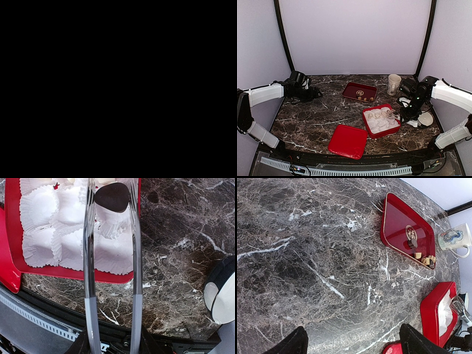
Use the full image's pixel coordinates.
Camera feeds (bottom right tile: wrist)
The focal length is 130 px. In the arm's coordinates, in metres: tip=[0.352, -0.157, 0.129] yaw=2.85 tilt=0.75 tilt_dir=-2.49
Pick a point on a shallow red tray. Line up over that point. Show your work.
Shallow red tray: at (398, 218)
Where the gripper would land: (319, 310)
Error right in the picture ≈ 0.202 m
Error up in the picture ≈ 0.219 m
Picture right, in the arm's axes = (cos(yaw), sin(yaw)) = (cos(2.85), sin(2.85)) = (-0.958, 0.287)
Picture up, in the arm's axes = (-sin(yaw), cos(yaw)) = (-0.287, -0.958)
Move = error right × picture right + error up × picture up = 0.202 × (-0.958, 0.287) + 0.219 × (-0.287, -0.958) = (-0.256, -0.152) m
Target = tip + move = (0.352, -0.157) + (-0.256, -0.152) = (0.096, -0.309) m
Length of the move = √((-0.256)² + (-0.152)²) = 0.298 m
Lined up before moving (within 0.02 m)? 0.298 ≥ 0.02, so no
